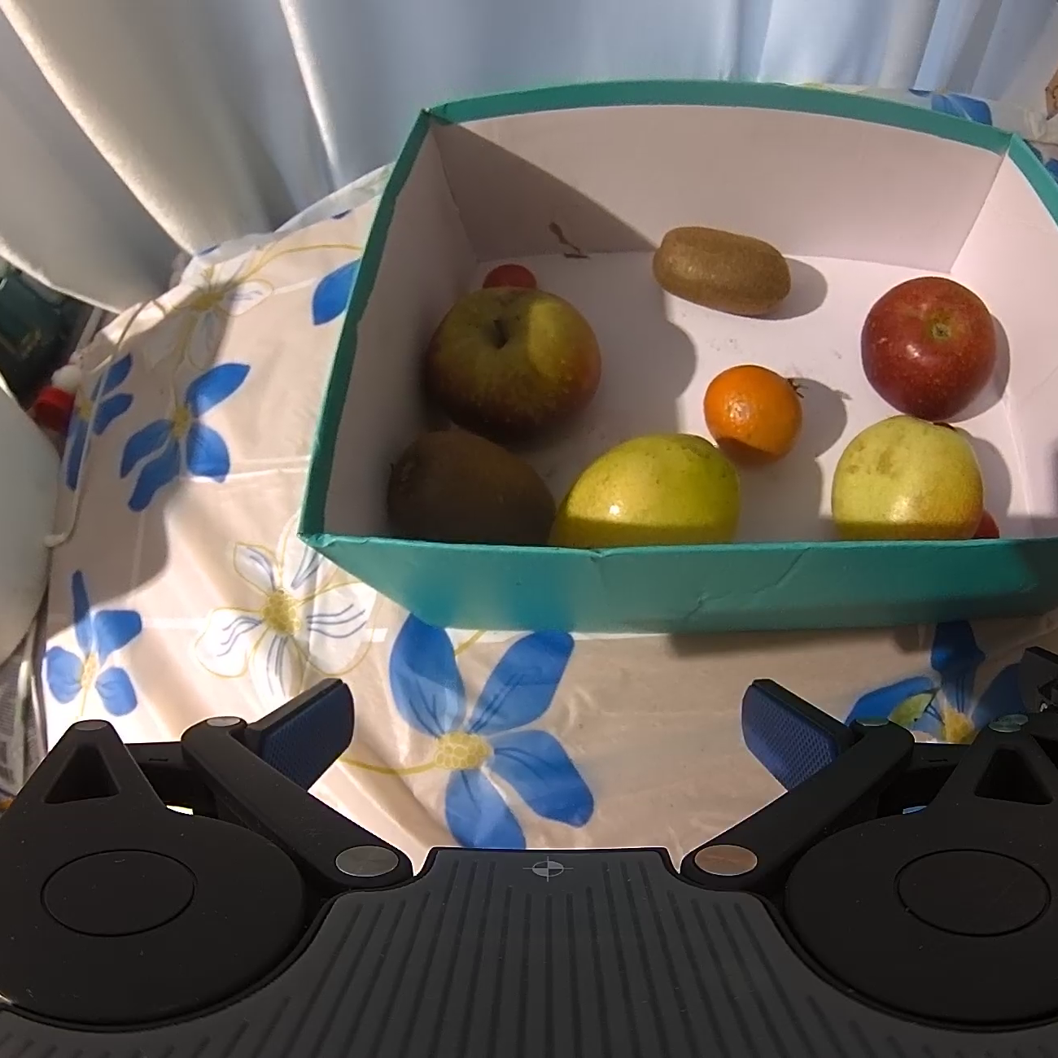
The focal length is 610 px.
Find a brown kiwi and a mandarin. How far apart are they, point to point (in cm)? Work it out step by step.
Brown kiwi: at (722, 270), depth ≈ 24.7 cm
Mandarin: at (752, 406), depth ≈ 21.8 cm
Difference across the image ≈ 7.0 cm
Depth difference = 24.7 − 21.8 = 2.9 cm
Straight-line distance = √(difference across the image² + depth difference²) = √(7.0² + 2.9²) = 7.6 cm
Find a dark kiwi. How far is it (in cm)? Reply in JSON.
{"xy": [470, 487], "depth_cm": 19.7}
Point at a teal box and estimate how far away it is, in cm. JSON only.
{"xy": [706, 581], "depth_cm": 15.4}
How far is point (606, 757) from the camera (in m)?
0.219
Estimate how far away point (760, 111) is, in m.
0.203
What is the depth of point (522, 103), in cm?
21.2
